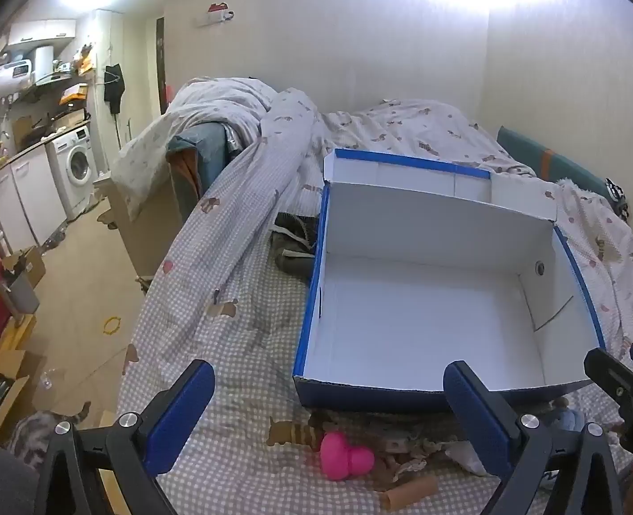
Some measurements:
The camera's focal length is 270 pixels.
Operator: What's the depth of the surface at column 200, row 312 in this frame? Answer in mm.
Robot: 352 mm
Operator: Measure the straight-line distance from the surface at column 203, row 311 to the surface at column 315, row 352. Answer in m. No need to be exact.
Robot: 0.17 m
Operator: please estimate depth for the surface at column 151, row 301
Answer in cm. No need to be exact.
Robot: 35 cm
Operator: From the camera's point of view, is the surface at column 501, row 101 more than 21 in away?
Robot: yes
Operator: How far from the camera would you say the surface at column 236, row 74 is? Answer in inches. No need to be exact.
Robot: 52 in
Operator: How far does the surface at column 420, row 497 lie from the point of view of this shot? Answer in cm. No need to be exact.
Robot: 16 cm
